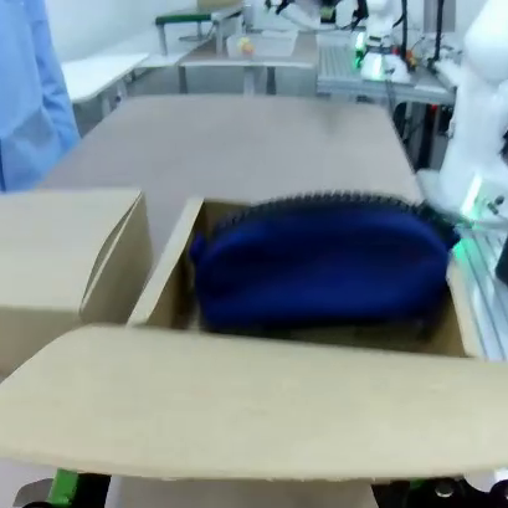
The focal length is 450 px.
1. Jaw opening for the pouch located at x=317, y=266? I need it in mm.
Looks like 106 mm.
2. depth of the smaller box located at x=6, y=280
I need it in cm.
It's roughly 33.6 cm from the lens.
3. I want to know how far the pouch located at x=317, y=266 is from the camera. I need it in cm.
Roughly 35.0 cm from the viewpoint.
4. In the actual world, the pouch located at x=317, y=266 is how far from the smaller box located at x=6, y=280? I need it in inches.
Straight line: 9.8 in.
